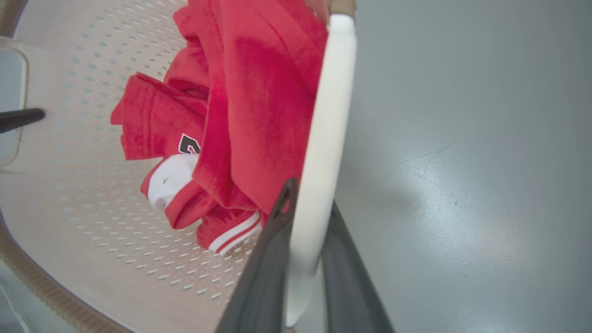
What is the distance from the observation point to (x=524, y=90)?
174 mm

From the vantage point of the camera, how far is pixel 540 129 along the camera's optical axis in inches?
6.72

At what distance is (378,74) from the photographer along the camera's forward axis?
211 mm

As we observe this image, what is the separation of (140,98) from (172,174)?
0.069 meters

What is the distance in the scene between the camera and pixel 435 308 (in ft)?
0.665

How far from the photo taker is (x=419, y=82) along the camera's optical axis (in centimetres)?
20.0

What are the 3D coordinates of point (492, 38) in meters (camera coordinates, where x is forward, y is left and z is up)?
(0.180, -0.165, 0.107)

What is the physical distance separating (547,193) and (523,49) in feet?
0.386

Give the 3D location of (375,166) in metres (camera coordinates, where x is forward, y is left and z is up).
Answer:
(0.215, -0.077, 0.000)

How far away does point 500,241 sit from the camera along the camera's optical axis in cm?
18.3

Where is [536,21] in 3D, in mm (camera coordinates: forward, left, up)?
(168, -195, 117)

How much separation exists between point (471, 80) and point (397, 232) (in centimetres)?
14.7

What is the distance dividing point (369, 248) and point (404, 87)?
15.6 centimetres

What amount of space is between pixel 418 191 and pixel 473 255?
7.0 centimetres

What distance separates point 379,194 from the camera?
0.708 ft

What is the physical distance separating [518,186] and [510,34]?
0.125 metres

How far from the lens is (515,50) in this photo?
17.4 centimetres

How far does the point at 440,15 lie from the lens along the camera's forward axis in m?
0.192
